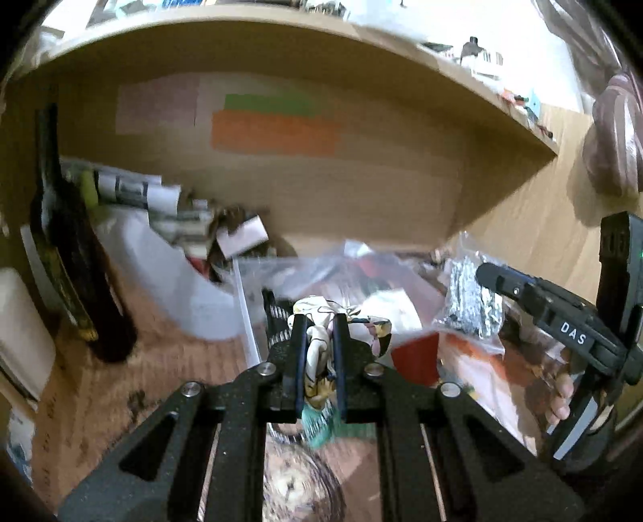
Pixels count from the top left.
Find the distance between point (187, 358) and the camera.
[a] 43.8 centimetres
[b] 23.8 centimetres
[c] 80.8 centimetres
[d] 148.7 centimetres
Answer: [b] 23.8 centimetres
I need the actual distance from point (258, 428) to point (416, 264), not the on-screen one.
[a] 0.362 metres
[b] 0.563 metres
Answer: [b] 0.563 metres
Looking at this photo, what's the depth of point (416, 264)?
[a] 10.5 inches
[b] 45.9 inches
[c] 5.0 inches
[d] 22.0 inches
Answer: [d] 22.0 inches
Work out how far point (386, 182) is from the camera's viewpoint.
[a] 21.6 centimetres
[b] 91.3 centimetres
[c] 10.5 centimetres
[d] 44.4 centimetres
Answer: [d] 44.4 centimetres
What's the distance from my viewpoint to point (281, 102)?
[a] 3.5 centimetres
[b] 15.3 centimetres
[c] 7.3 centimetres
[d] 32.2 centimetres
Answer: [d] 32.2 centimetres
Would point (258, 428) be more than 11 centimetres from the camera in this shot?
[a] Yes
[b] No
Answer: [b] No
